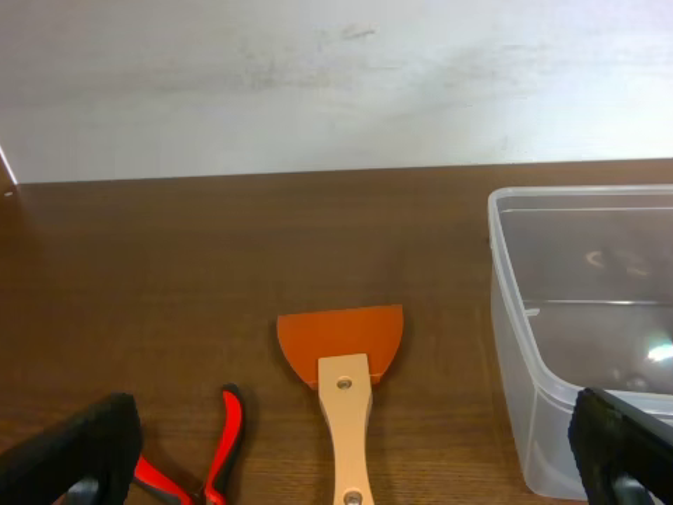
The pliers located at (150, 477) — how much sideways and how much up or down to line up? Answer in a sentence.
=> Getting the TCP in line with the pliers located at (150, 477) takes 11.6 cm to the left and 15.2 cm down.
How far back from the lens is the container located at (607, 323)? Answer in a sentence.
=> As far as I can tell, the container is 34.4 cm from the camera.
how far sideways is the container from the tool tip
Answer in a sentence.
=> The left/right gap between the gripper fingers and the container measures 19.0 cm to the right.
Estimate how far from the lens the pliers located at (150, 477) is. Answer in a sentence.
=> The pliers located at (150, 477) have a depth from the camera of 25.3 cm.
